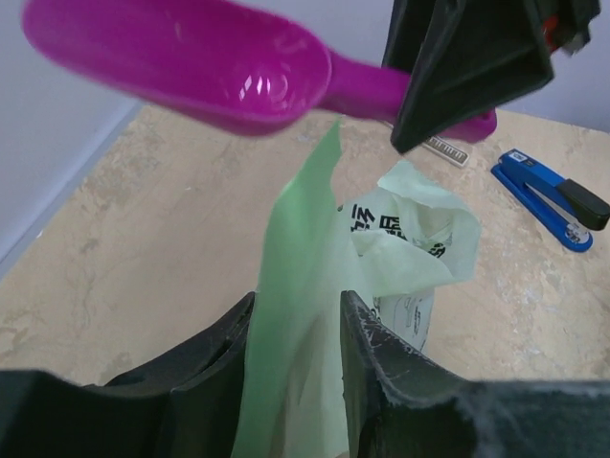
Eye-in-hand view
Suppose you drive the end effector forward by 0.08 m. Would you still come up short of the magenta plastic scoop?
Yes

Could you tell me how far to the left or right the magenta plastic scoop is from the fingers? Answer in a sentence.
With respect to the gripper tips, the lateral displacement of the magenta plastic scoop is 0.046 m to the left.

